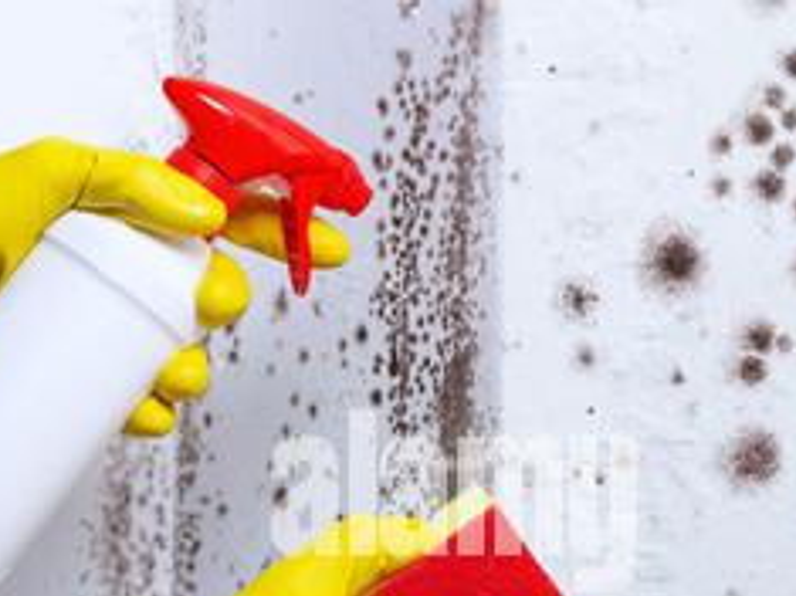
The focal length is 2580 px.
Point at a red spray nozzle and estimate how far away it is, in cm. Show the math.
Position in the image: (262, 154)
Opposite edges: (164, 86), (357, 211)
Apparent size = sqrt((357 - 164)^2 + (211 - 86)^2) = 230 px
Physical size ≈ 9.2 cm
Distance from the camera = focal length * physical size / apparent size = 2580 * 9.2 / 230 = 103.2 cm
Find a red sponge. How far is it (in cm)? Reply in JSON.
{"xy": [462, 584], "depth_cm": 104.2}
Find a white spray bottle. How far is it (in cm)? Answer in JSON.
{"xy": [32, 364], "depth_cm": 101.0}
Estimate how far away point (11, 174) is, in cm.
106.7
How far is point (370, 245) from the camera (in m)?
1.197
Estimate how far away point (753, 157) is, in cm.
113.3
